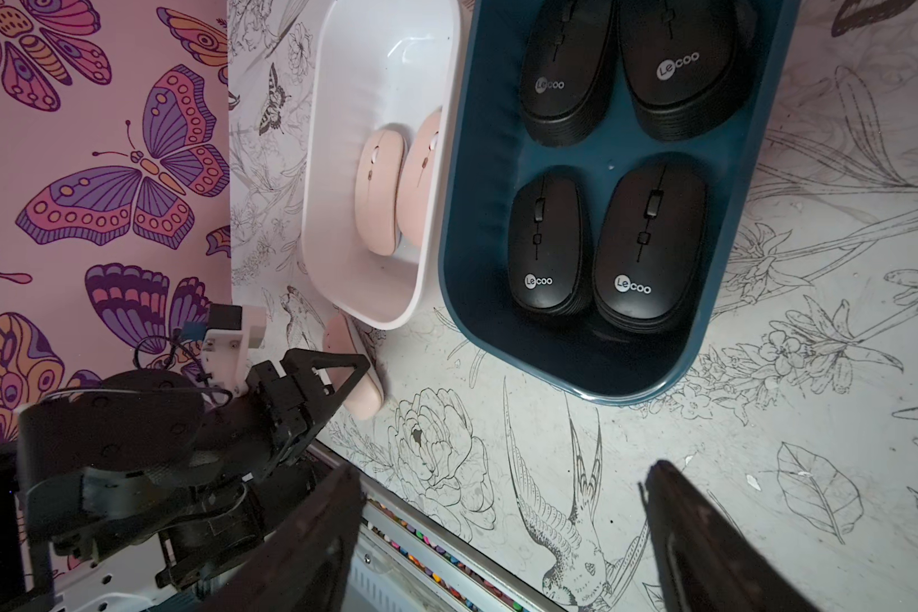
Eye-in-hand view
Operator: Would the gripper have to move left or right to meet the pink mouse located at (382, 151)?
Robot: left
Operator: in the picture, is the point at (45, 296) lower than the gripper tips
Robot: no
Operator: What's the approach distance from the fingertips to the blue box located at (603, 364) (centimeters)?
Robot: roughly 11.9 cm
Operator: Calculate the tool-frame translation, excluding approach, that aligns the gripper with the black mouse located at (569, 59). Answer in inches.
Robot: right by 1.6 in; up by 3.6 in
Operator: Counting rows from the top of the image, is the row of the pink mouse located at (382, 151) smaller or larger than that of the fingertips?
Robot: smaller
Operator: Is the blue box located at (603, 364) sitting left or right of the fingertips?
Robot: right
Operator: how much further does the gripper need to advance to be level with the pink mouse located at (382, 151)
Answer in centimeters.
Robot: roughly 30.4 cm
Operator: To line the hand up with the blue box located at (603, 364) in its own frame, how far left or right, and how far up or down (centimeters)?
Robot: right by 6.0 cm; down by 6.1 cm
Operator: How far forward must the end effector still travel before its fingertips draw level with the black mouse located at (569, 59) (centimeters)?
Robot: roughly 20.2 cm
